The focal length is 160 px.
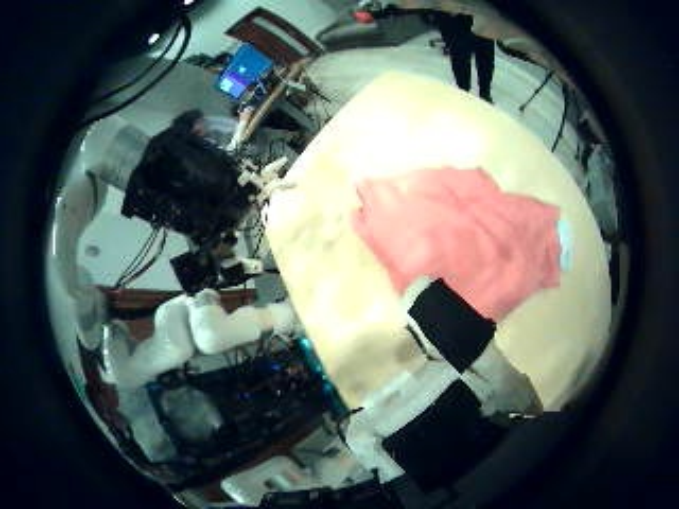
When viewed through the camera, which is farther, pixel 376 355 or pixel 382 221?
pixel 376 355

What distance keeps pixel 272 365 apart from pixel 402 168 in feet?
3.125

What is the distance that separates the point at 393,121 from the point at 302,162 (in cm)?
32.4

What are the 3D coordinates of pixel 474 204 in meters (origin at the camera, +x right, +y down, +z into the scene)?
(0.219, -0.072, 0.194)

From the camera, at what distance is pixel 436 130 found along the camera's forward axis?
260mm

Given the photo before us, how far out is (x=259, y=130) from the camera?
1017 millimetres

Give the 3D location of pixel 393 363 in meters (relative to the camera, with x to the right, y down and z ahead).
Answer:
(0.122, 0.235, 0.276)

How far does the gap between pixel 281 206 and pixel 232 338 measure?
442 millimetres

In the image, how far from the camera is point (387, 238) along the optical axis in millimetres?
243

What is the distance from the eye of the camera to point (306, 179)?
1.590 ft

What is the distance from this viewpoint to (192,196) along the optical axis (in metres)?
0.123

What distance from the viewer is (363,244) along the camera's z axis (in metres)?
0.346

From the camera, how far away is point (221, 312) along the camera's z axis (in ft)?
1.026

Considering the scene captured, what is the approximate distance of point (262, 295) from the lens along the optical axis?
870mm

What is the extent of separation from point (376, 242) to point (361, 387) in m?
0.344

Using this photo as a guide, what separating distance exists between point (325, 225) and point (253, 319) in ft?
1.004

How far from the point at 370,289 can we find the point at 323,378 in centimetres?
36.2

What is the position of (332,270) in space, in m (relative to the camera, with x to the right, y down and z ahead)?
(-0.005, 0.050, 0.392)

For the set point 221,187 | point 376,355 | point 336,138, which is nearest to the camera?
point 221,187

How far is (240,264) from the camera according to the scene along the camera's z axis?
9.04 inches

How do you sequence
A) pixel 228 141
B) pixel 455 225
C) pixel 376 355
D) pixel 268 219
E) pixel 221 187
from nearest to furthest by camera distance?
pixel 221 187
pixel 455 225
pixel 376 355
pixel 268 219
pixel 228 141

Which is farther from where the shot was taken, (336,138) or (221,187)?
(336,138)

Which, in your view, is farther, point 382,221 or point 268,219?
point 268,219
